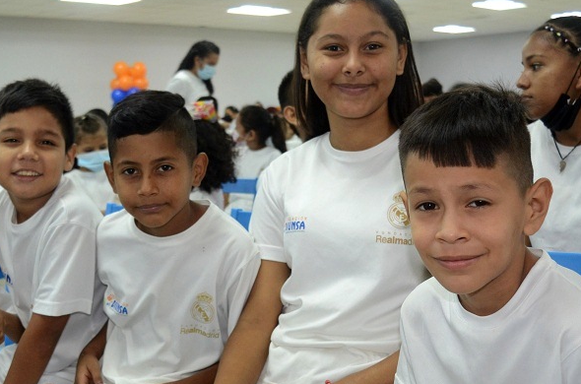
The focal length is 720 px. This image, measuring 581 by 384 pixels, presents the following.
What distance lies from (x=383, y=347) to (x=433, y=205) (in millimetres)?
402

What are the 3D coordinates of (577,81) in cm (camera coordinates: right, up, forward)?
(75, 29, 198)

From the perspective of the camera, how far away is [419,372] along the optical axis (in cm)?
111

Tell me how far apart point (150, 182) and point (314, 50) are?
1.42 ft

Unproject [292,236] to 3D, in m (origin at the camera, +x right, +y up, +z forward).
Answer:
(0.00, -0.09, 1.46)

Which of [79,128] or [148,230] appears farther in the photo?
[79,128]

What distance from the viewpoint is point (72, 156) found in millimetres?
1782

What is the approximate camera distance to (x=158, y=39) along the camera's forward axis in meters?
14.0

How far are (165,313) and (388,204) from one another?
51 centimetres

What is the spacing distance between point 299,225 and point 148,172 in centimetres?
34

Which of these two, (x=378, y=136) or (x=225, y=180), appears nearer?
(x=378, y=136)

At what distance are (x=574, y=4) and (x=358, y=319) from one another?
42.1 ft

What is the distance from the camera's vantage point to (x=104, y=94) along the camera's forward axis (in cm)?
1330

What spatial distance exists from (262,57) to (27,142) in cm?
1467

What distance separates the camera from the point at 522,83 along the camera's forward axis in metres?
2.06

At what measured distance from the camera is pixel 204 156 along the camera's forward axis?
64.9 inches

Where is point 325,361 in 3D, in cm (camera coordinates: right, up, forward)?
(7, -32, 135)

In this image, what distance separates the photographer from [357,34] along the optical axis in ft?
4.72

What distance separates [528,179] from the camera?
3.48 feet

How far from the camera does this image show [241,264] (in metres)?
1.52

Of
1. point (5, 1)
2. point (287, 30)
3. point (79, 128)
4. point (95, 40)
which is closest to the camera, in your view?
point (79, 128)

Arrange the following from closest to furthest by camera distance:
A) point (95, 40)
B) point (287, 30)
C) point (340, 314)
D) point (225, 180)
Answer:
1. point (340, 314)
2. point (225, 180)
3. point (95, 40)
4. point (287, 30)

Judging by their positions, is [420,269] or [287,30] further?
[287,30]
